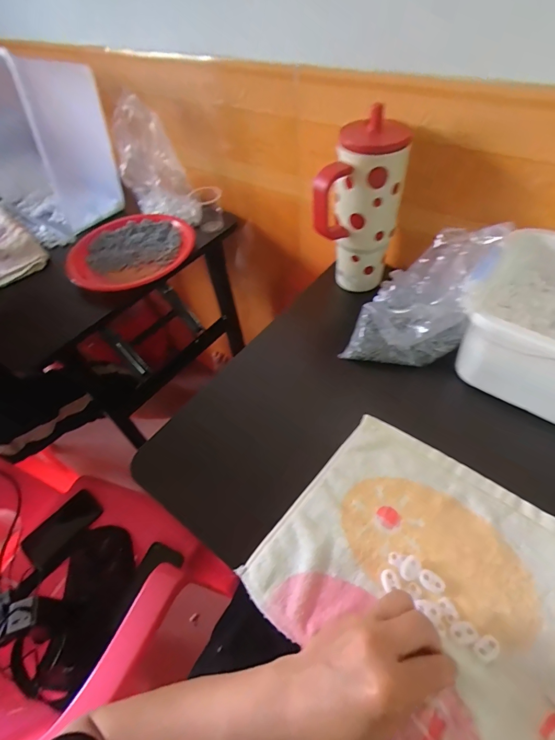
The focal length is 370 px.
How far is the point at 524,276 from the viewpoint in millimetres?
459

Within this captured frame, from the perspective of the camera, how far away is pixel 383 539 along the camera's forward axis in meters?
0.352

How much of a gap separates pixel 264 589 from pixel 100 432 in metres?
1.219

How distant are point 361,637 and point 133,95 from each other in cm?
88.7

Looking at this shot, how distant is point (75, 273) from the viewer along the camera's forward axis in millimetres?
688

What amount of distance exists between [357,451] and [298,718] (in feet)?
0.745

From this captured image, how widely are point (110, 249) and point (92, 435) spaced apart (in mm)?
853

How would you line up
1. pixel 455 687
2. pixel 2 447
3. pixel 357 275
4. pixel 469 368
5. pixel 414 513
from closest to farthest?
pixel 455 687 < pixel 414 513 < pixel 469 368 < pixel 357 275 < pixel 2 447

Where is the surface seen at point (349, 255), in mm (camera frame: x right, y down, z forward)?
(108, -171, 548)

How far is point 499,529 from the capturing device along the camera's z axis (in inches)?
13.74

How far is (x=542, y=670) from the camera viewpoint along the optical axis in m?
0.283

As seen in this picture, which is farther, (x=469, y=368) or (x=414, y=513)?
(x=469, y=368)

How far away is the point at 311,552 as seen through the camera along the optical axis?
0.349m

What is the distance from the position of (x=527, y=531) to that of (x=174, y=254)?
69.0 cm

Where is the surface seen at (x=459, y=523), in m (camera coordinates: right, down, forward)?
(0.176, 0.148, 0.354)

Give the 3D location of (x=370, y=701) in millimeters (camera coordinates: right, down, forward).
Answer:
(60, 215, 238)

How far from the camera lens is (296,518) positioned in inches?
14.67

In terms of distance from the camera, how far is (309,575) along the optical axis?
336 millimetres

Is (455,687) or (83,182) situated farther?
(83,182)

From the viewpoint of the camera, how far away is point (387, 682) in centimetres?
23.9

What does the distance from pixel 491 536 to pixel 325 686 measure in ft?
0.658

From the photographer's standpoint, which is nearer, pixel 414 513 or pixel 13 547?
pixel 414 513

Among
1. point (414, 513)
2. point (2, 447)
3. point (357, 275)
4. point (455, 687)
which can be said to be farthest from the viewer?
point (2, 447)
